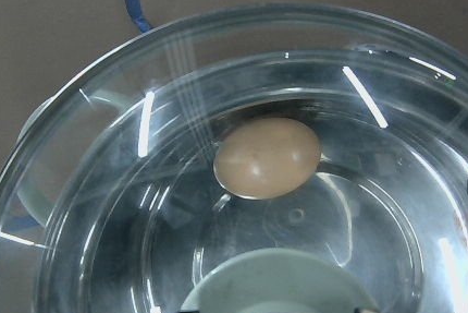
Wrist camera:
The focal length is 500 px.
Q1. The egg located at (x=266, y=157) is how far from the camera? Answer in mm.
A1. 260

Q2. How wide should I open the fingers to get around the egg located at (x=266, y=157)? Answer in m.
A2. 0.057

